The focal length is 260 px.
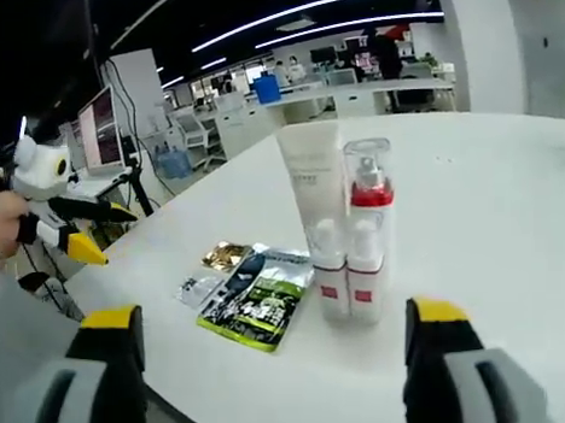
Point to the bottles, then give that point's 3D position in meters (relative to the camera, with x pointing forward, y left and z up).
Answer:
(365, 277), at (0.192, -0.066, -0.054)

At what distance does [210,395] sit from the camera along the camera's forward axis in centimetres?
19.0

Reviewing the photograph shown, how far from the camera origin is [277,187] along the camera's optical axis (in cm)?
58.1

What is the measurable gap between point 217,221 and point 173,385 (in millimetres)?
344

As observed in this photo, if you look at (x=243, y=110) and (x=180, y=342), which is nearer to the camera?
(x=180, y=342)

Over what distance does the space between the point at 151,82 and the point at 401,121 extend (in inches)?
169.90

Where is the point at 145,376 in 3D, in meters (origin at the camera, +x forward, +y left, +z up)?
(0.211, 0.151, -0.191)

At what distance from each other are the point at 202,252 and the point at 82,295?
0.885 feet

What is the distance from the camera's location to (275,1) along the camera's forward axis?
333.9 centimetres

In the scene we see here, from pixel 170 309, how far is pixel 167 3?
159.00 inches

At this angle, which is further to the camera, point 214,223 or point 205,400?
point 214,223

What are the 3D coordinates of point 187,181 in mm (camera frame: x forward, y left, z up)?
(3234, 1274, 396)

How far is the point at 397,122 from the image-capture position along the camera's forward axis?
0.863m

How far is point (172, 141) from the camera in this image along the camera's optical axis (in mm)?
3480

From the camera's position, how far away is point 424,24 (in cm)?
372.4

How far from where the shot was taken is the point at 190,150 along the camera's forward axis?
3538 millimetres

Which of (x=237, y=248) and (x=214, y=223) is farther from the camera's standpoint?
(x=214, y=223)

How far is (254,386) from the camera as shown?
0.195 metres
